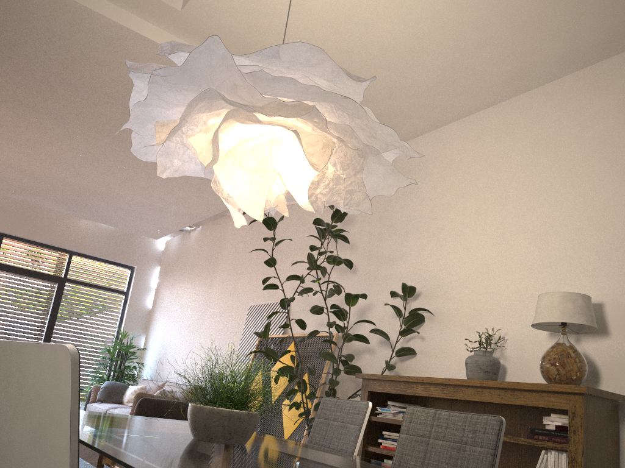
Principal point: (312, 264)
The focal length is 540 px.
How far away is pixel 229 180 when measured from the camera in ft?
5.97

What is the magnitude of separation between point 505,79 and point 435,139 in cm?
96

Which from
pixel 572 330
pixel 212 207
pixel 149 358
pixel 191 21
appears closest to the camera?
pixel 572 330

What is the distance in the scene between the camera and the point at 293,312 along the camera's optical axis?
6.30m

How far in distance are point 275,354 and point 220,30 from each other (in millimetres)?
2991

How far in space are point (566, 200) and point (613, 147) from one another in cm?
46

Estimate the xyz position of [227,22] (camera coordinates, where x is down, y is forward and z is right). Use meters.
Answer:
(-1.82, 4.07, -0.64)

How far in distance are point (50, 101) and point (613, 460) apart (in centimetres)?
561

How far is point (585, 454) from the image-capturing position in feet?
9.65

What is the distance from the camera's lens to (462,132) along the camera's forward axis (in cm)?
486

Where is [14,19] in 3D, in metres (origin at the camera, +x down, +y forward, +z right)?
(-1.89, 4.16, -2.30)

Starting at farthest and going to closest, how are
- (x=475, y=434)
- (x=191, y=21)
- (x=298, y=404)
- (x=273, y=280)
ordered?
(x=273, y=280)
(x=298, y=404)
(x=191, y=21)
(x=475, y=434)

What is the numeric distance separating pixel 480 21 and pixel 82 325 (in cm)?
831

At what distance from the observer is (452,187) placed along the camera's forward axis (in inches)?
188

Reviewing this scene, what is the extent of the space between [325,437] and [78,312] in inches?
322

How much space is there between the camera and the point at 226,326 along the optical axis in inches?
297

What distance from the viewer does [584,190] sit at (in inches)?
149

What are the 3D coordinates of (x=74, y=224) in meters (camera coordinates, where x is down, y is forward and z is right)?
(-0.69, 9.51, -4.19)

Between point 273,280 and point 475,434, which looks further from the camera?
point 273,280

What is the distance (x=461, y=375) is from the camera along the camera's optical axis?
13.8ft

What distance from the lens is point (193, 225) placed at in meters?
9.14

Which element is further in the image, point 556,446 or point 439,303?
point 439,303

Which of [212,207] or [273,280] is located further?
[212,207]
